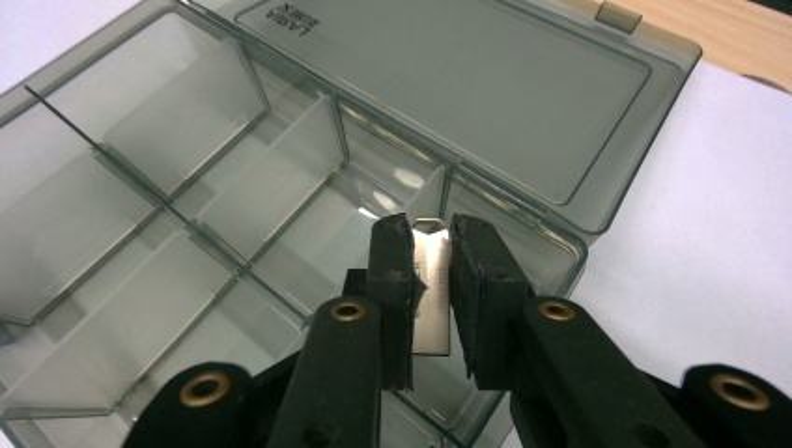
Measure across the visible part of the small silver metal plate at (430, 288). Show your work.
Real size ≈ 2.7 cm
Opposite edges: (432, 234), (432, 353)
Apparent size = 353 - 234 = 119 px
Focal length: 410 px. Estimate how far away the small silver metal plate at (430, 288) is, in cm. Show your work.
Distance from the camera = focal length × real size / apparent size = 410 × 2.7 / 119 = 9.3 cm
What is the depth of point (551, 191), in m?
0.160
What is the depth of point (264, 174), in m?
0.134
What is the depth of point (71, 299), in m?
0.154
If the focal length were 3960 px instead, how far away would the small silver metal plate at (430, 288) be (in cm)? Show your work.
Distance from the camera = focal length × real size / apparent size = 3960 × 2.7 / 119 = 89.8 cm
